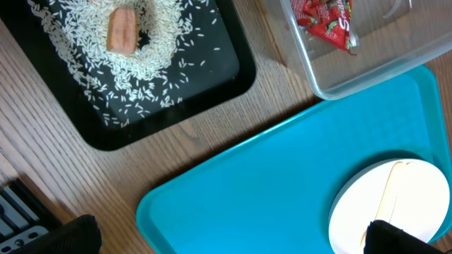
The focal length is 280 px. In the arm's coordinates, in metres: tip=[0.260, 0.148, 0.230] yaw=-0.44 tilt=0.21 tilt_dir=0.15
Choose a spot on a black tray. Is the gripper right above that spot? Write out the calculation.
Black tray: pixel (210, 90)
Where the gripper would land: (197, 91)
Error right in the picture: about 0.015 m
Error up in the picture: about 0.001 m
Picture right, in the arm's axes = (cos(yaw), sin(yaw)) = (cos(-0.44), sin(-0.44)) = (0.905, -0.426)
Picture up, in the arm's axes = (-sin(yaw), cos(yaw)) = (0.426, 0.905)
Move = error right * picture right + error up * picture up = 0.015 * (0.905, -0.426) + 0.001 * (0.426, 0.905) = (0.014, -0.005) m
Target = tip + move = (0.260, 0.148) + (0.014, -0.005) = (0.274, 0.143) m
Distance to move = sqrt(0.014^2 + (-0.005)^2) = 0.015 m
Lined up (within 0.02 m)? 0.015 < 0.02, so yes
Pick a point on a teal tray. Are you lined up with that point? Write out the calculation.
Teal tray: pixel (233, 220)
Where the gripper would land: (197, 91)
Error right in the picture: about 0.045 m
Error up in the picture: about -0.179 m
Picture right, in the arm's axes = (cos(yaw), sin(yaw)) = (cos(-0.44), sin(-0.44)) = (0.905, -0.426)
Picture up, in the arm's axes = (-sin(yaw), cos(yaw)) = (0.426, 0.905)
Move = error right * picture right + error up * picture up = 0.045 * (0.905, -0.426) + (-0.179) * (0.426, 0.905) = (-0.036, -0.181) m
Target = tip + move = (0.260, 0.148) + (-0.036, -0.181) = (0.224, -0.033) m
Distance to move = sqrt((-0.036)^2 + (-0.181)^2) = 0.185 m
Lined up (within 0.02 m)? 0.185 >= 0.02, so no
